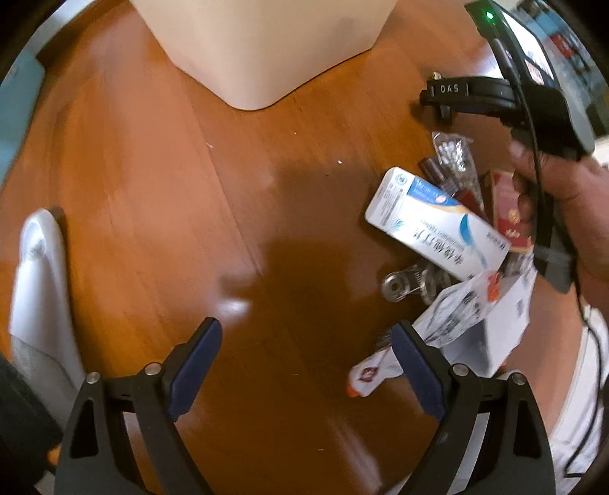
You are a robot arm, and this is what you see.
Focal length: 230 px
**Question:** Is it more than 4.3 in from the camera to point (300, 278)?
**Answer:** yes

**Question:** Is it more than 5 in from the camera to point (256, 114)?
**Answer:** yes

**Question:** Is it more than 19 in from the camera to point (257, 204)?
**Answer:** no

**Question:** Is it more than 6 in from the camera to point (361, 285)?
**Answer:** yes

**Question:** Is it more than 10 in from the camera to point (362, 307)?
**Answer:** no

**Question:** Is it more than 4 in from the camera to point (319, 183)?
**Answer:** yes

